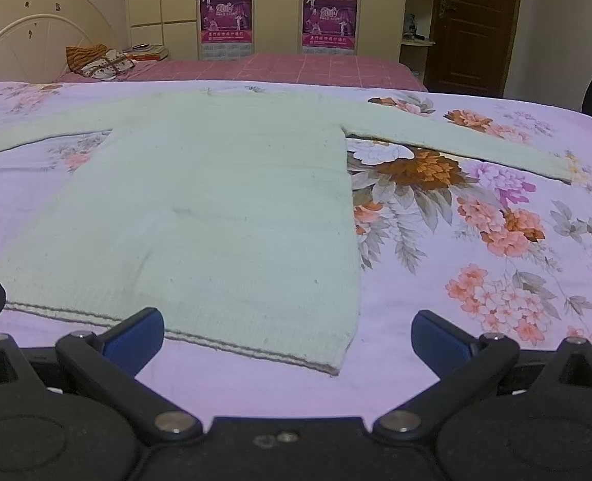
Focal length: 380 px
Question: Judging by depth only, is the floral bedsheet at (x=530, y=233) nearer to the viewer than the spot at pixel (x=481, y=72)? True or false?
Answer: true

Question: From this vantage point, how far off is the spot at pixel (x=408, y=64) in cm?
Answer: 289.5cm

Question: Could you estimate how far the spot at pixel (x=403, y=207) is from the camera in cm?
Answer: 43.4cm

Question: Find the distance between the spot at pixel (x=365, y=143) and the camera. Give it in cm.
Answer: 55.4cm

